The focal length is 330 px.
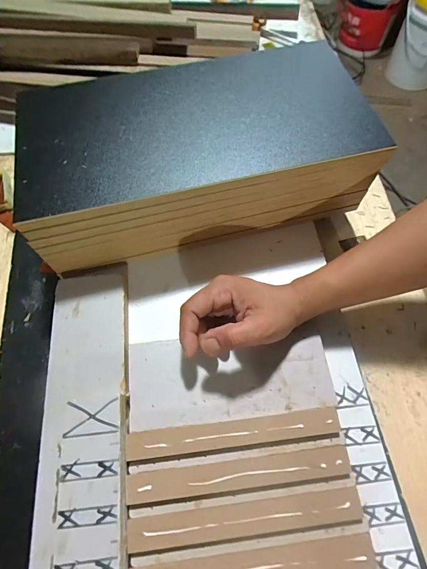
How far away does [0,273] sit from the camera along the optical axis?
0.395 m

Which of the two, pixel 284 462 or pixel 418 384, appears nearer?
pixel 284 462

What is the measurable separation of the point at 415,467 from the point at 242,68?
44.5 cm

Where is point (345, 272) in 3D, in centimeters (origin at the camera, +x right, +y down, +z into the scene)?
(11.9, -1.1, 29.5)

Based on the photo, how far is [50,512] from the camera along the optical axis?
0.251 m

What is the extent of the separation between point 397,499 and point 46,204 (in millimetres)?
399

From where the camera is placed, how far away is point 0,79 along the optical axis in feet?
1.570

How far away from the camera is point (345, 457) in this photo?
0.273m

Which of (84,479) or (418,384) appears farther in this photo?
(418,384)

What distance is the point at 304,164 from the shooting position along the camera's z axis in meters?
0.307

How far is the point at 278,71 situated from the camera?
14.20 inches

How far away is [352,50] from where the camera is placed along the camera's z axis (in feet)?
6.073

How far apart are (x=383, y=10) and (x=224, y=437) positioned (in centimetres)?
223.5

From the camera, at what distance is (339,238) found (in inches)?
16.34

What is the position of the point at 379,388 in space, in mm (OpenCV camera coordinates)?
(171, 107, 336)

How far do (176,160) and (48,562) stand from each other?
0.340m

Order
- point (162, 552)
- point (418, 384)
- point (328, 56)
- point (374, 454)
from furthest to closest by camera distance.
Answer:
point (328, 56)
point (418, 384)
point (374, 454)
point (162, 552)

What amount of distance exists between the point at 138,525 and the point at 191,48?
603 mm

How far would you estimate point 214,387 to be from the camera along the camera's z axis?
0.303 metres

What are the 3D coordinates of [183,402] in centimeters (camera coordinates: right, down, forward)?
(-2.7, 10.8, 29.7)

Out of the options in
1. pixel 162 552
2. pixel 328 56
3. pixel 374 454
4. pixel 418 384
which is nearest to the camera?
pixel 162 552

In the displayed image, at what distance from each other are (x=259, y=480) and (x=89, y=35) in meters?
0.592

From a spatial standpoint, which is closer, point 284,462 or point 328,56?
point 284,462
